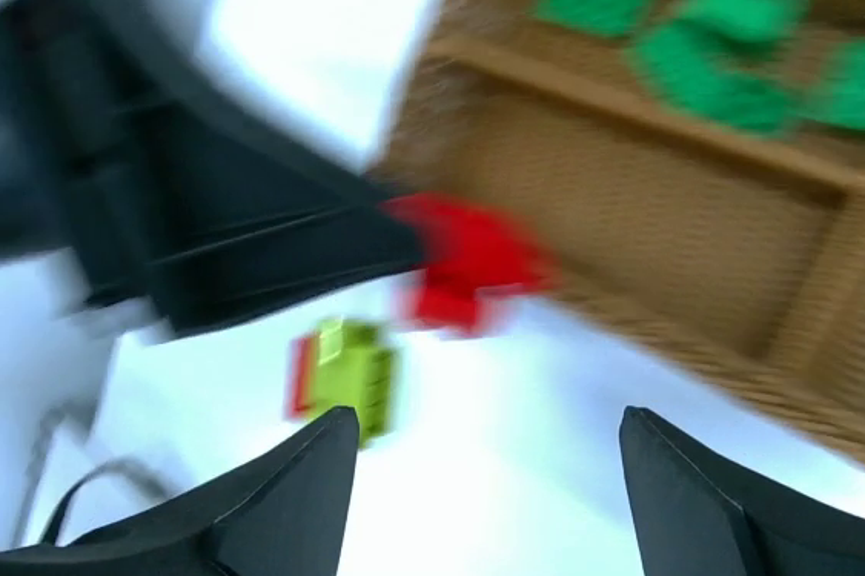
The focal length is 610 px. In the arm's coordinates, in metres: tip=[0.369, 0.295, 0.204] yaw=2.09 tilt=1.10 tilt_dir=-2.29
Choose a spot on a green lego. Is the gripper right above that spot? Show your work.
Green lego: at (596, 2)
Going straight down, the gripper lands at: (702, 419)
Gap right in the picture ~ -0.043 m
Gap up in the picture ~ 0.255 m
Picture right, in the arm's axes = (cos(yaw), sin(yaw)) = (cos(2.09), sin(2.09)) = (-0.496, 0.868)
Picture up, in the arm's axes = (-sin(yaw), cos(yaw)) = (-0.868, -0.496)
Move = gap right * picture right + gap up * picture up = -0.043 * (-0.496, 0.868) + 0.255 * (-0.868, -0.496) = (-0.200, -0.164) m
Target = tip + move = (0.369, 0.295) + (-0.200, -0.164) = (0.169, 0.131) m
Length of the move = sqrt((-0.200)**2 + (-0.164)**2) = 0.259 m
Lined up (within 0.02 m)? 0.259 >= 0.02, so no
